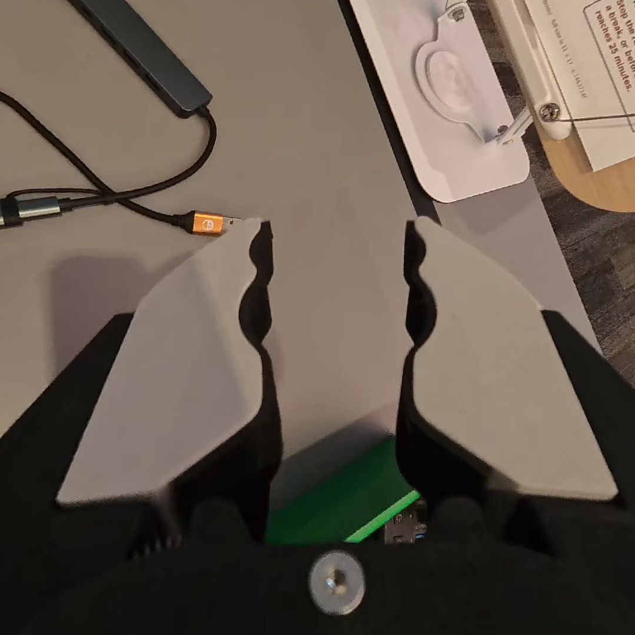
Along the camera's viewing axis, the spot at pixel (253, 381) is 8.2 centimetres out.
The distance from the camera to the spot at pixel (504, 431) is 7.2 centimetres.
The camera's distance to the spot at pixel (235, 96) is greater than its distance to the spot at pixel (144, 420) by 24.8 centimetres.
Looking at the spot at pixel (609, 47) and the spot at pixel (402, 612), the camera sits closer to the spot at pixel (402, 612).
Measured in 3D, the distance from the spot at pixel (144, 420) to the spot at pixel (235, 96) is 30.6 centimetres.
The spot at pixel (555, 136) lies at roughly 28.3 centimetres from the camera.
